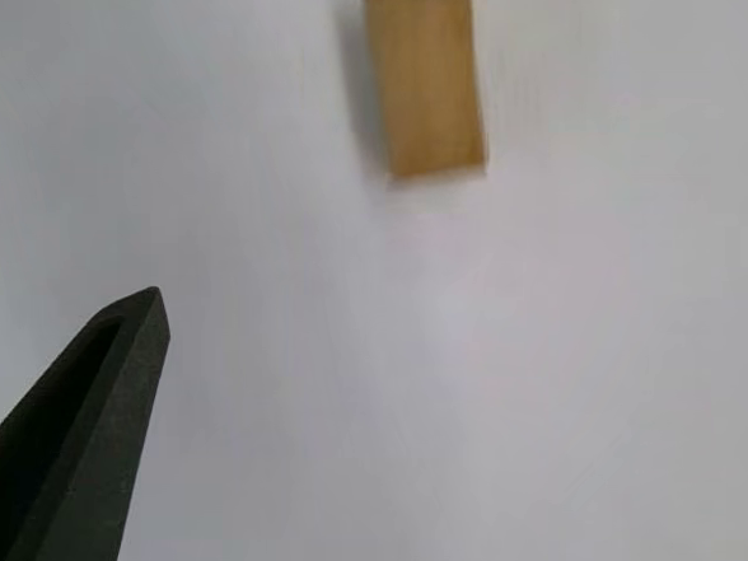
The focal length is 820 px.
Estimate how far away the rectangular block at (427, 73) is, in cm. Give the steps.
Physical span ≈ 3.4 cm
Edge pixels: (375, 80), (475, 68)
Span in pixels = sqrt((475 - 375)^2 + (80 - 68)^2) = 101 px
Depth = focal length * physical span / span in pixels = 820 * 3.4 / 101 = 27.6 cm
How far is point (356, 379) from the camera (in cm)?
33.6
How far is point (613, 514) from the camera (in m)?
0.364
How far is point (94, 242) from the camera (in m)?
0.310
